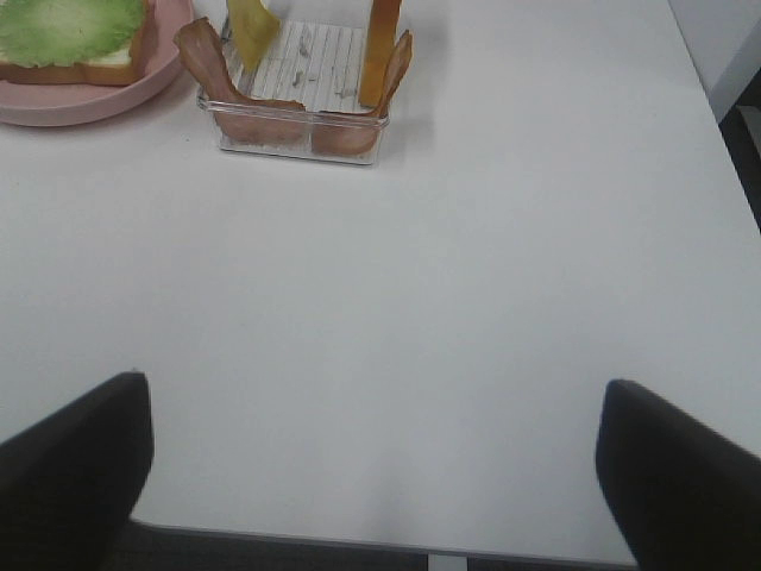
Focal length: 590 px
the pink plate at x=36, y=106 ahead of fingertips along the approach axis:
33.1 cm
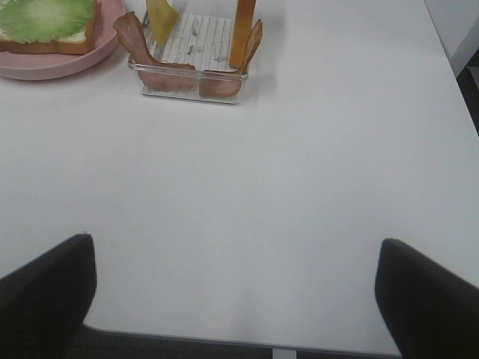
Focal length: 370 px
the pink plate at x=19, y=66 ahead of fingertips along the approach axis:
36.2 cm
